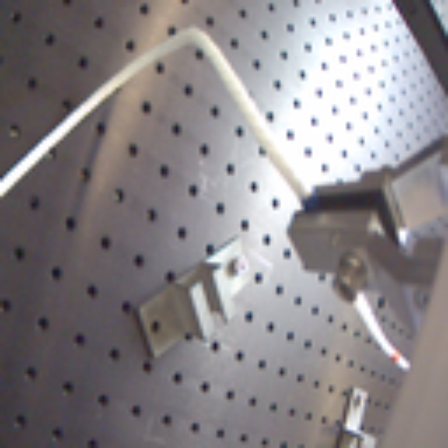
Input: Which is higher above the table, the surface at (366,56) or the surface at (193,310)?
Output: the surface at (193,310)
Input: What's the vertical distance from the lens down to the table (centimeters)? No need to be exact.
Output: 23 centimetres
